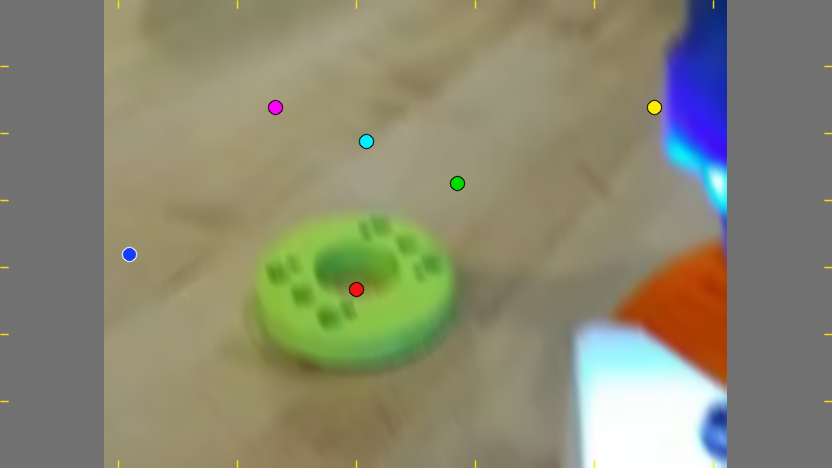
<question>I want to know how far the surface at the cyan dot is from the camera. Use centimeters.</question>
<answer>approximately 54.1 cm</answer>
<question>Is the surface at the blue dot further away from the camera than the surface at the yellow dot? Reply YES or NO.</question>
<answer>NO</answer>
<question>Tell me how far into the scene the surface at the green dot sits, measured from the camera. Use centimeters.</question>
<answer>approximately 50.6 cm</answer>
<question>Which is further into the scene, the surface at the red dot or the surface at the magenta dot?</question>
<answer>the surface at the magenta dot</answer>
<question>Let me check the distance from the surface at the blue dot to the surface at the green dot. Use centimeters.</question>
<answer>approximately 17.2 cm</answer>
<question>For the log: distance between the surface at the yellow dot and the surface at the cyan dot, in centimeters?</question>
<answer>approximately 19.3 cm</answer>
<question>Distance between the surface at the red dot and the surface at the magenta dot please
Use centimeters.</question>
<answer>approximately 19.2 cm</answer>
